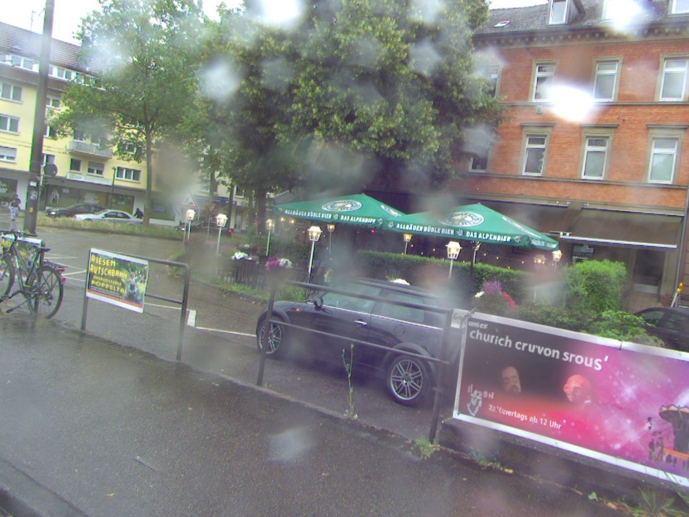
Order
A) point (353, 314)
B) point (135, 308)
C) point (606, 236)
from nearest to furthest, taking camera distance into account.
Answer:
point (135, 308) → point (353, 314) → point (606, 236)

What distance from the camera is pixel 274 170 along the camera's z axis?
21308 mm

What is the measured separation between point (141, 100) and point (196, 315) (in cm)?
2893

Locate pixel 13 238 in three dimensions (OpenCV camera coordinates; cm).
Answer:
(-490, -28, 844)

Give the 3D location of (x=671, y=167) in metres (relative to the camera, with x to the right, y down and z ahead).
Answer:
(14.05, -3.78, 21.43)

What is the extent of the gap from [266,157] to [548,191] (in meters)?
13.0

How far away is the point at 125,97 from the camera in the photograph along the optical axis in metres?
37.0

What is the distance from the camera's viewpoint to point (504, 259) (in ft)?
83.0

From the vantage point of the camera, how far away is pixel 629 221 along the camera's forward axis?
21.4 metres

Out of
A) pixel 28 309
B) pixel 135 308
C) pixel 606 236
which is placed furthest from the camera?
pixel 606 236

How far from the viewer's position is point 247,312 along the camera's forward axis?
1300 centimetres

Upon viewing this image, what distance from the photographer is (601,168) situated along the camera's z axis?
75.7ft

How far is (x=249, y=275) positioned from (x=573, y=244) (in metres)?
15.1

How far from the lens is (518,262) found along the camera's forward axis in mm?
24913

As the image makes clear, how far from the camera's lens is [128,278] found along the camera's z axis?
666 centimetres

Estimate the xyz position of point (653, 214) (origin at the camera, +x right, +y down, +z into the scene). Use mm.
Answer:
(13260, -1818, 21487)

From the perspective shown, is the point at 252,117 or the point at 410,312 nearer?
the point at 410,312

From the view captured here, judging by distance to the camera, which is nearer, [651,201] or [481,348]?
[481,348]

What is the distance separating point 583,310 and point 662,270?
42.8 feet

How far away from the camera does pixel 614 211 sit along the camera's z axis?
2237 centimetres

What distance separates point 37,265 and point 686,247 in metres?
22.6

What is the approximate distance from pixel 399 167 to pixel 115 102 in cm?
2137

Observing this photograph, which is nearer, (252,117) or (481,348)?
(481,348)
